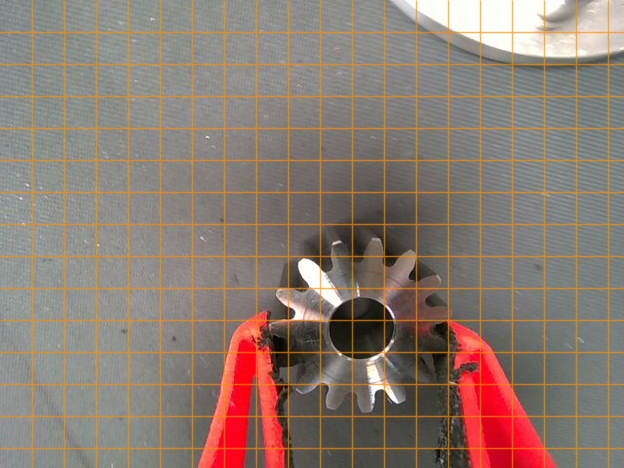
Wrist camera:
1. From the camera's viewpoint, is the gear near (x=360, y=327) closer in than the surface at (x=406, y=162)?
yes
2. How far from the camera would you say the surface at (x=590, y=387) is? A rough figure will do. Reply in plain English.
Close to 5 inches.
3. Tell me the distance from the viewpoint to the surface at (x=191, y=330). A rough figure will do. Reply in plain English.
Looks like 4 inches.
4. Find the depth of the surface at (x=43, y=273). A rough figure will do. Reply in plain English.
About 4 inches from the camera.
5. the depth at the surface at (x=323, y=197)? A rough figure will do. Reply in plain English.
4 inches.
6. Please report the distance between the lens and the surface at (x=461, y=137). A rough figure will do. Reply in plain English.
About 4 inches.
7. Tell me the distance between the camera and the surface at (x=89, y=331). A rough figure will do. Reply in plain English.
4 inches.
